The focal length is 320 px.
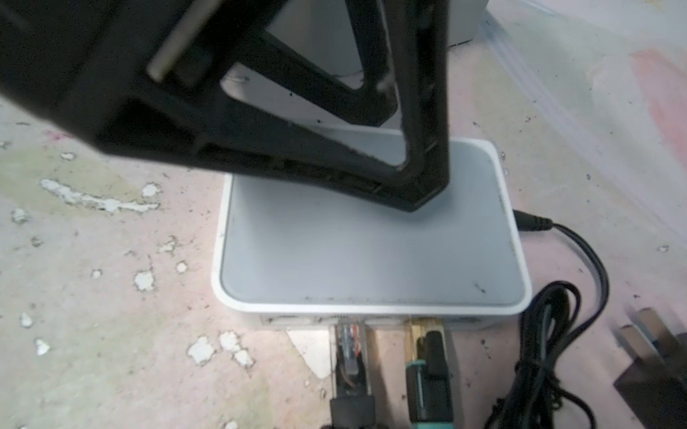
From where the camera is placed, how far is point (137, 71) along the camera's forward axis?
46mm

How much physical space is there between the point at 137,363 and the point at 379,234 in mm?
86

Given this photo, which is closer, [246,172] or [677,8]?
[246,172]

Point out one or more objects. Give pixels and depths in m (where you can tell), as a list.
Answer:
- power lead [531,224]: 0.143 m
- teal-banded cable [428,388]
- black plug [348,354]: 0.098 m

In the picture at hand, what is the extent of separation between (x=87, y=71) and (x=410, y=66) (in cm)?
5.2

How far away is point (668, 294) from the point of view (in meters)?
0.144

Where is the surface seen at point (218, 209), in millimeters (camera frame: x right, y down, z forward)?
(-48, -1, 129)

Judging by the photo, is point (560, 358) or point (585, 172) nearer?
point (560, 358)

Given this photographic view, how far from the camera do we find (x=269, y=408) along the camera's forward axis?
9.7 cm

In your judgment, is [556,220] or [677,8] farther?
[677,8]

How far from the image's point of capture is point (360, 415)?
8.8 centimetres

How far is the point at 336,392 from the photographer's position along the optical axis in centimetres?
9.3

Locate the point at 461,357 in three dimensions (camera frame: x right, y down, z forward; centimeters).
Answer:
(4.4, 5.0, 11.4)

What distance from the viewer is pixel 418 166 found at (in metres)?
0.086

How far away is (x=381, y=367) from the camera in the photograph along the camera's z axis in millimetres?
108

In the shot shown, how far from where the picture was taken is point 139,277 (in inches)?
4.40

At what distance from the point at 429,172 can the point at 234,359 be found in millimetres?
82

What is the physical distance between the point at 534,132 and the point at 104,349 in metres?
0.213
